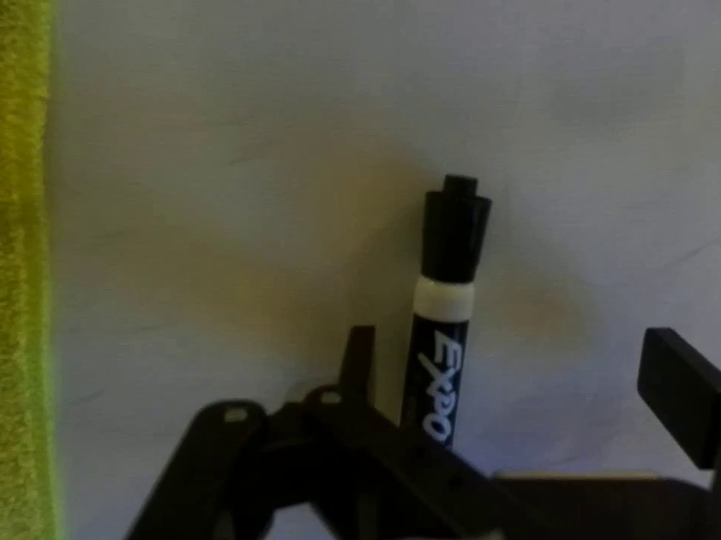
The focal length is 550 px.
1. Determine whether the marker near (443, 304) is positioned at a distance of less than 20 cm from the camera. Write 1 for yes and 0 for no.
1
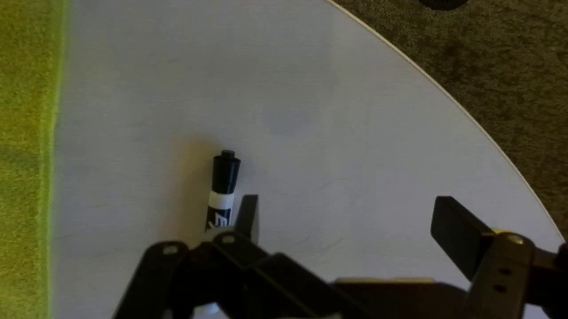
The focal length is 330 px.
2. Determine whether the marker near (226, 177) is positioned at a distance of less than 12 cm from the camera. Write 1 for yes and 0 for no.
0
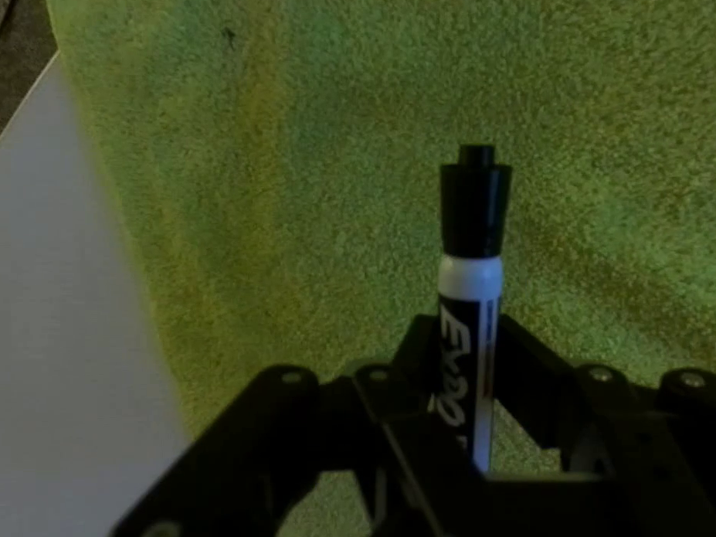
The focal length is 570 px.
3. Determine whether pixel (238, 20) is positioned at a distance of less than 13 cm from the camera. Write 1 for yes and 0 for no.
0
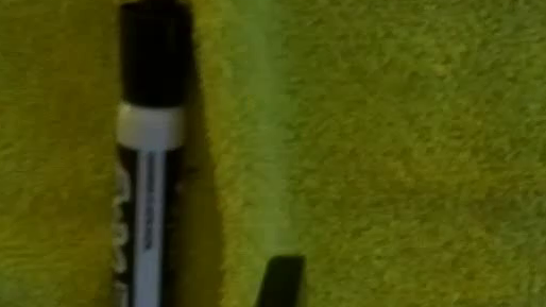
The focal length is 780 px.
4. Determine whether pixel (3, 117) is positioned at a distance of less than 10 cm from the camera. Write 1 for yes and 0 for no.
0
